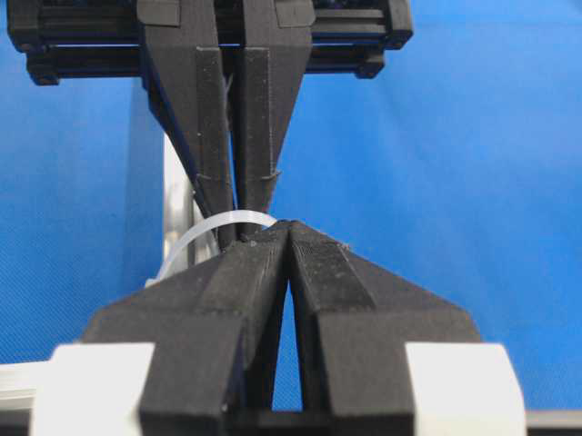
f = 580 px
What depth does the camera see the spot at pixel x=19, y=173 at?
I'd say 29.9 centimetres.
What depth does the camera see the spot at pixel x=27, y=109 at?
I'd say 32.9 centimetres.
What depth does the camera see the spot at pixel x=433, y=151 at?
I'd say 33.2 centimetres.
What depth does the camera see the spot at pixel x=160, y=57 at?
I'd say 17.4 centimetres.
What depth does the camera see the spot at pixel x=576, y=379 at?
I'd say 24.7 centimetres.
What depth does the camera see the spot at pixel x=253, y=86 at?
I'd say 18.4 centimetres.
